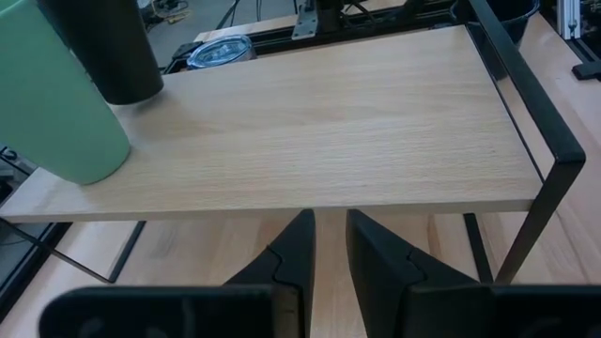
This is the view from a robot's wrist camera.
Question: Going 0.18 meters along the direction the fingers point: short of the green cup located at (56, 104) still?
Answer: no

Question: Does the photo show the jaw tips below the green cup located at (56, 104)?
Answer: Yes.

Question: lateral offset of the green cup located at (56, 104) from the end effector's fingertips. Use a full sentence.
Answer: The arm's lateral step to align the jaws with the green cup located at (56, 104) is 176 millimeters left.

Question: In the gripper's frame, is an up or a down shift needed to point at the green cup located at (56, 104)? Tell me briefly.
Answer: Move the gripper up.

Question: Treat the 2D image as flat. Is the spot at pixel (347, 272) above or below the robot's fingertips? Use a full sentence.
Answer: In the 2D image, the spot at pixel (347, 272) is below the robot's fingertips.

